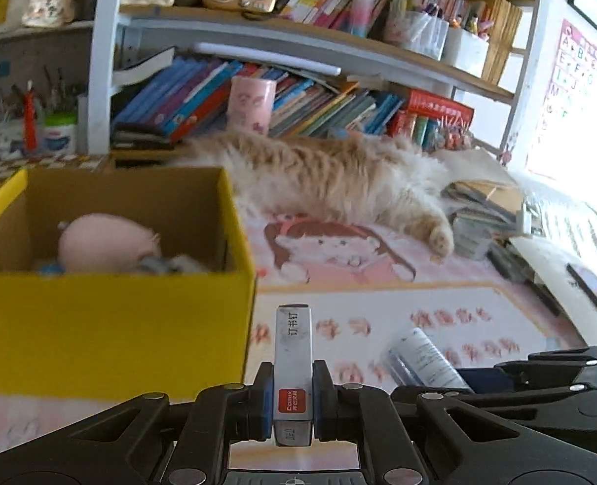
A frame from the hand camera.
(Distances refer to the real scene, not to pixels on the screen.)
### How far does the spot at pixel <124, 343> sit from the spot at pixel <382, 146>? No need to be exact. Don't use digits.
six hundred twenty millimetres

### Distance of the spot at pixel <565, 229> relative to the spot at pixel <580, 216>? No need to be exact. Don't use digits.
two hundred one millimetres

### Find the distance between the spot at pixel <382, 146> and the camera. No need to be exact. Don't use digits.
seven hundred three millimetres

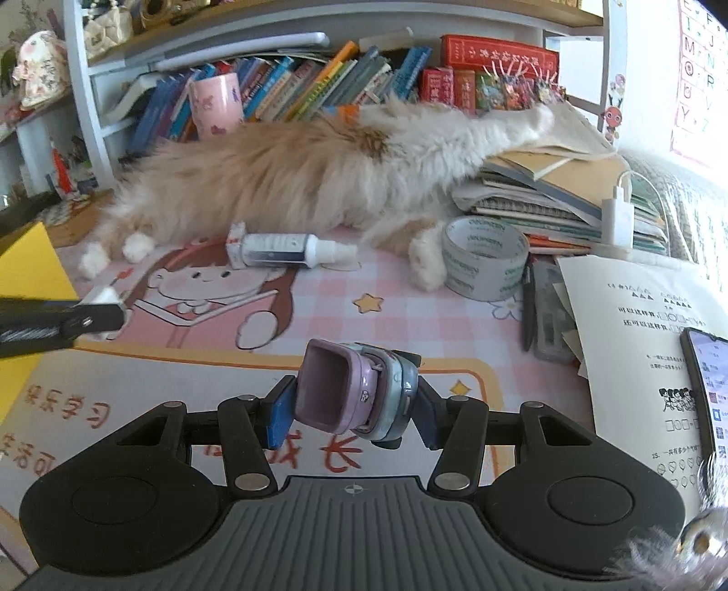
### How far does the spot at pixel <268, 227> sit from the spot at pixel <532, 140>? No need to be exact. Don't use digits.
three hundred fifteen millimetres

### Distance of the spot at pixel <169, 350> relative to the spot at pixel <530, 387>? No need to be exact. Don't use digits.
two hundred eighty-five millimetres

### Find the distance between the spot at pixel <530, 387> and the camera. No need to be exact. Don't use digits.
two hundred twelve millimetres

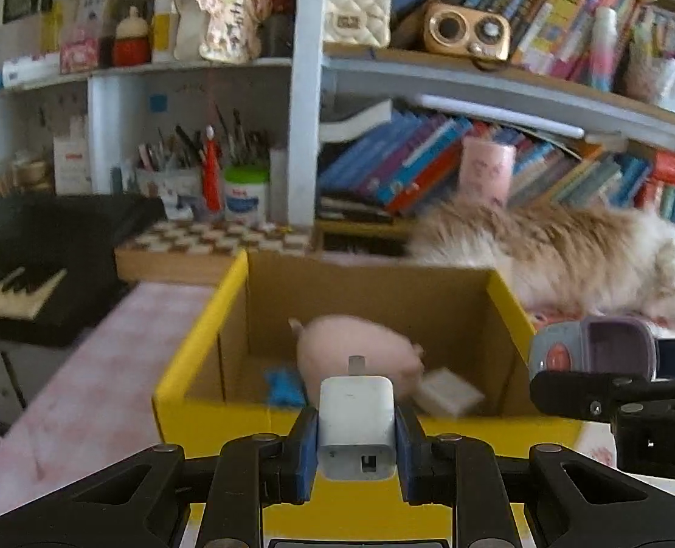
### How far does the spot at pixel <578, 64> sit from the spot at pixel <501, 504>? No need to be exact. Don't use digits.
eight hundred thirteen millimetres

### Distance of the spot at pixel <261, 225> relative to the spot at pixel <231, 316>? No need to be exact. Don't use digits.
three hundred fifty millimetres

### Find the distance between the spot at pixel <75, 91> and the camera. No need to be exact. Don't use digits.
nine hundred eighteen millimetres

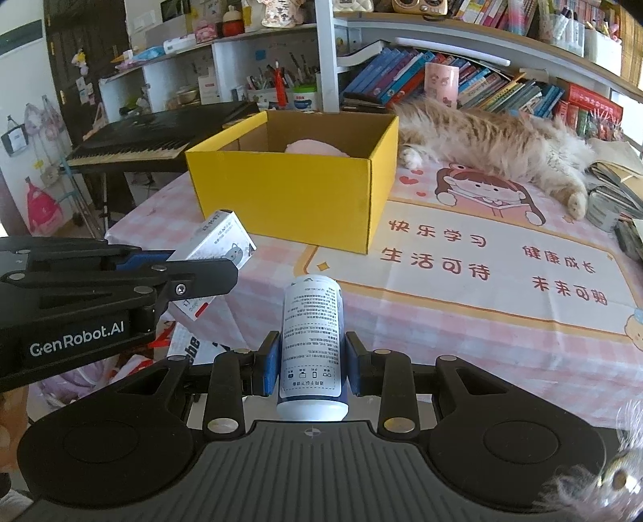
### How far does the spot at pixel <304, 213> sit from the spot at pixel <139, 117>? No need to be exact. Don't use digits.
one thousand one hundred thirty-three millimetres

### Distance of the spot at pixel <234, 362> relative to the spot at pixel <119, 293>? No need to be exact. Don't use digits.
forty-three millimetres

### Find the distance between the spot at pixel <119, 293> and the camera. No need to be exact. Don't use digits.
eighty-two millimetres

